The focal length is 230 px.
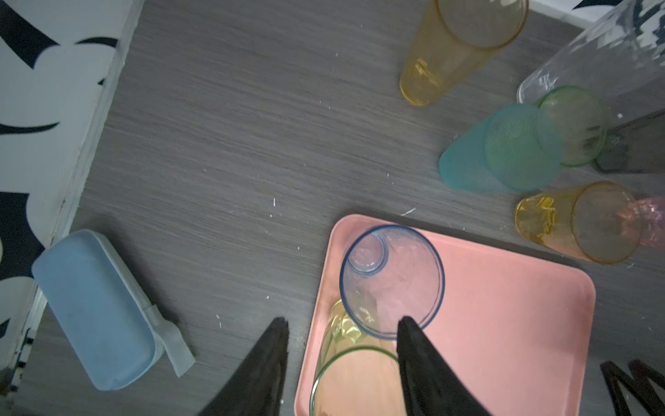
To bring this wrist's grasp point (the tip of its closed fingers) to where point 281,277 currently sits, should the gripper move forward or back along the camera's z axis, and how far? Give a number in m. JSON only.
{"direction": "forward", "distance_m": 0.222}

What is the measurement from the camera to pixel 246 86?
0.325 meters

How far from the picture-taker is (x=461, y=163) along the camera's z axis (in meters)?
0.267

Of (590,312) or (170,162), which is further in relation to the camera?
(590,312)

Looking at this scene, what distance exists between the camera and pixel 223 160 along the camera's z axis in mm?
318

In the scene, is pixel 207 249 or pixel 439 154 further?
pixel 439 154

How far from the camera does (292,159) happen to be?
1.062ft

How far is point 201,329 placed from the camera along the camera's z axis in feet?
1.006

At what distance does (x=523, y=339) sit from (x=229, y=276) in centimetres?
42.0

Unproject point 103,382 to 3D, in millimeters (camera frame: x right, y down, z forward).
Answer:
(-267, 193, 260)

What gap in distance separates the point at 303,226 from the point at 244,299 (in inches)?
4.73

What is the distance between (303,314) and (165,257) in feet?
0.651

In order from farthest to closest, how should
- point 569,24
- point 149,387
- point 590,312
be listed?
point 569,24 > point 590,312 > point 149,387

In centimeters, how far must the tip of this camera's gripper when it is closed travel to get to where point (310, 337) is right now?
25.1

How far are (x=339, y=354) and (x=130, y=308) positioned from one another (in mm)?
262

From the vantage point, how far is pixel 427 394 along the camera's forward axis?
0.210 ft

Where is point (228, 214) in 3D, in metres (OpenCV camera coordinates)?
(-0.153, 0.020, 0.315)

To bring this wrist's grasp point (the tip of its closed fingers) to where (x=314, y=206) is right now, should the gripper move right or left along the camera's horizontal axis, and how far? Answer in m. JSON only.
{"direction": "left", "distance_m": 0.036}

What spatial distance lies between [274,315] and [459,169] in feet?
0.967

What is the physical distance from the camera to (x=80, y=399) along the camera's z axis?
11.63 inches

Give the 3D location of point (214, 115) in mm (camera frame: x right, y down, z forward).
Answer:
(-176, -108, 320)

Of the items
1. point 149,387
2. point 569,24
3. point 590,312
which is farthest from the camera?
point 569,24

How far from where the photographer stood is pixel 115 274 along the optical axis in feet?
0.904

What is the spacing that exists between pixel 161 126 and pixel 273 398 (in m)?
0.360

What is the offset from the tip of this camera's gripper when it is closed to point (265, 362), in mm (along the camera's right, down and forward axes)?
(-22, -5, -25)

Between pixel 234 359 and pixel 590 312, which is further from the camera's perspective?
pixel 590 312

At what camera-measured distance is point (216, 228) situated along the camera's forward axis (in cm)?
31.4
